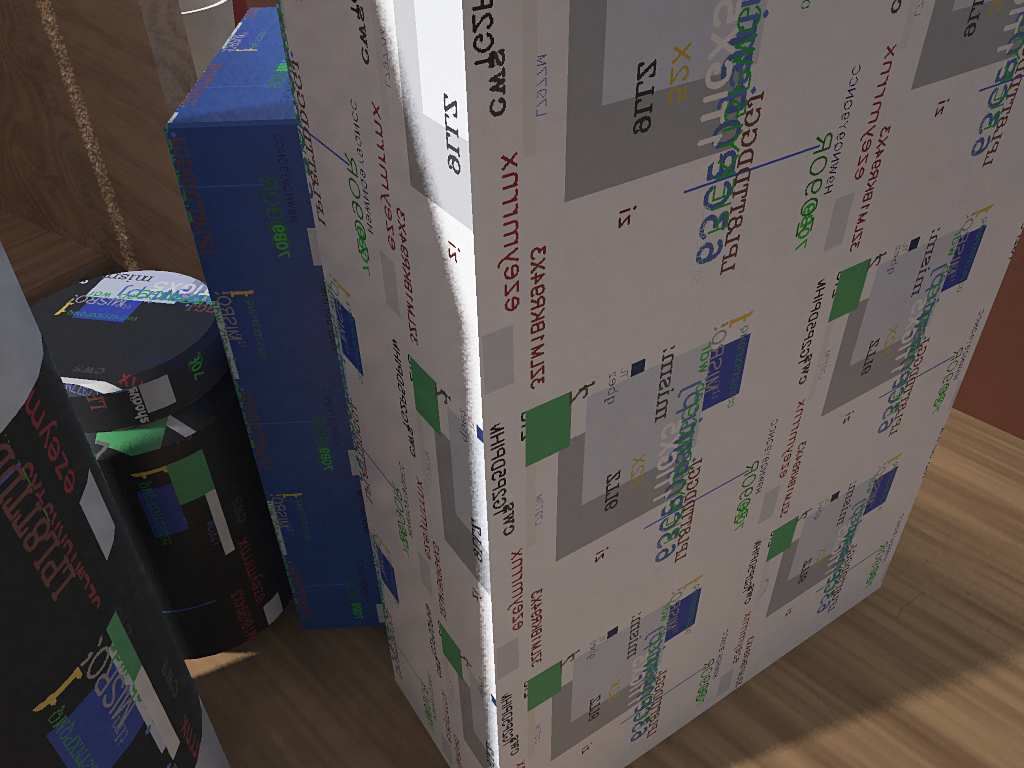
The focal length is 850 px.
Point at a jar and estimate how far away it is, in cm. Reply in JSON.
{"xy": [172, 449], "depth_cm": 21.2}
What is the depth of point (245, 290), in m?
0.194
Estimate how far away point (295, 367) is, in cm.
20.8
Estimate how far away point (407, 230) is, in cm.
12.7
